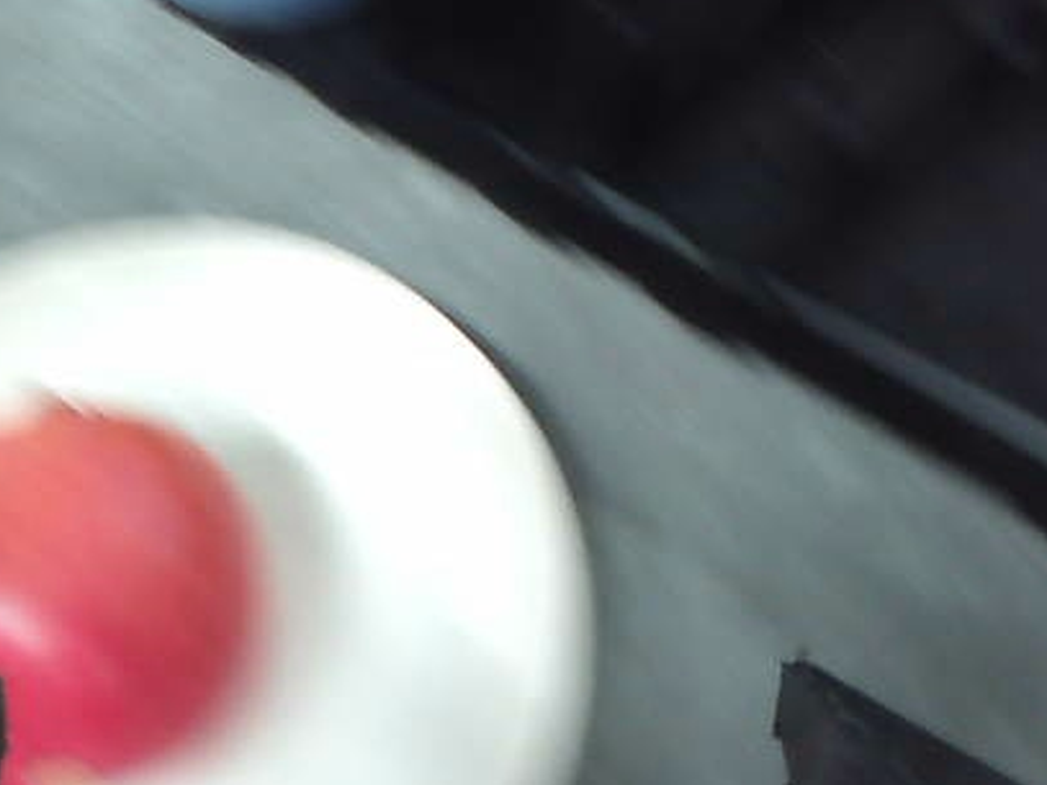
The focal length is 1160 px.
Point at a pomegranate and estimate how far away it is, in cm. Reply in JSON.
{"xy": [70, 552], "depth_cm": 19.1}
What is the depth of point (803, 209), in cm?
26.2
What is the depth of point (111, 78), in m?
0.350
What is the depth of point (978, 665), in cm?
22.9
